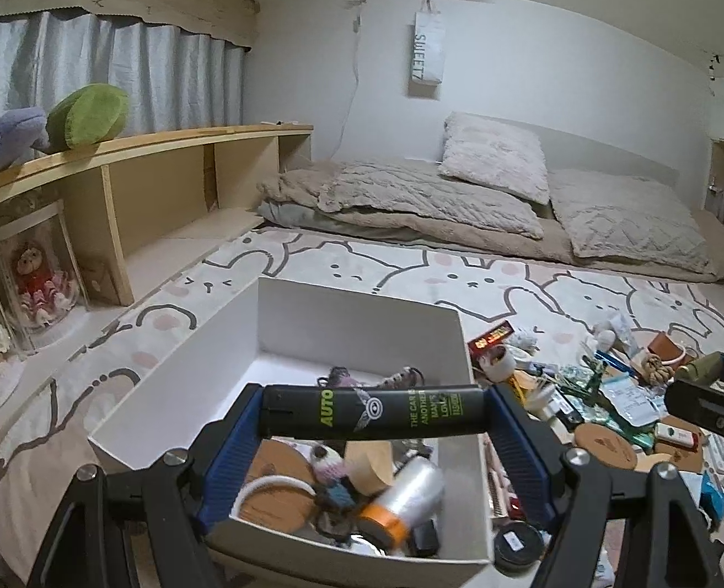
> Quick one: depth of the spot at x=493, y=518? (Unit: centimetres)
approx. 24.3 cm
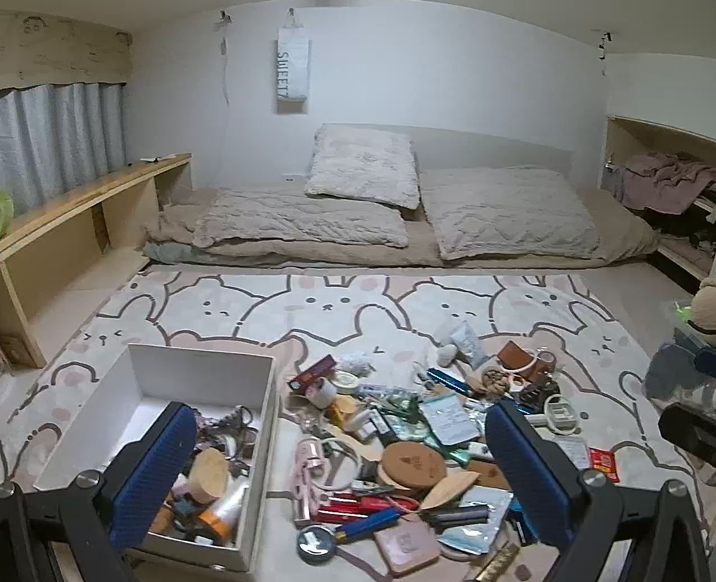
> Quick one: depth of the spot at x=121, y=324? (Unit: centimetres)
approx. 69.1 cm
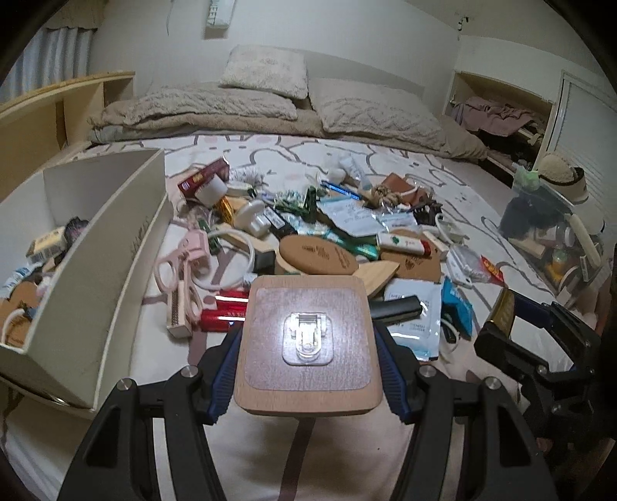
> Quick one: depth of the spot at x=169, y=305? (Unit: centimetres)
approx. 19.4 cm
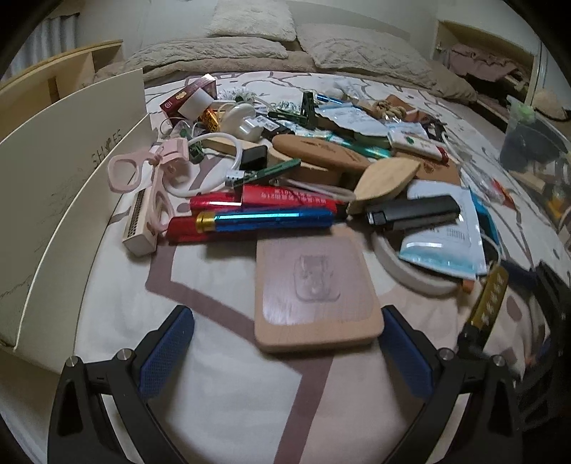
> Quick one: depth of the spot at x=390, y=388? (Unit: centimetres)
approx. 8.3 cm
